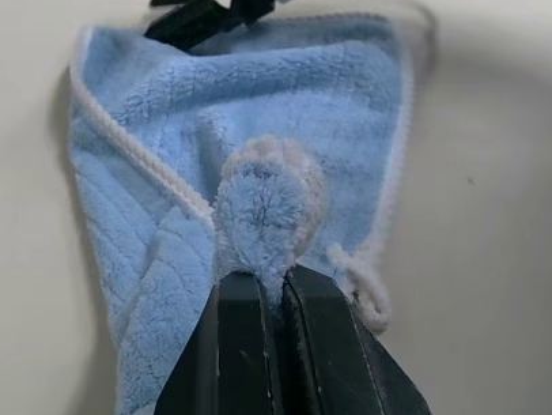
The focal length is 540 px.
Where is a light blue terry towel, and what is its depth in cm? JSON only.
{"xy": [249, 151], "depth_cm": 9.8}
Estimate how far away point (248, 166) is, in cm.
9.4
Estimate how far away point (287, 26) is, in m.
0.36
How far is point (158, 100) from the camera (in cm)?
30.0
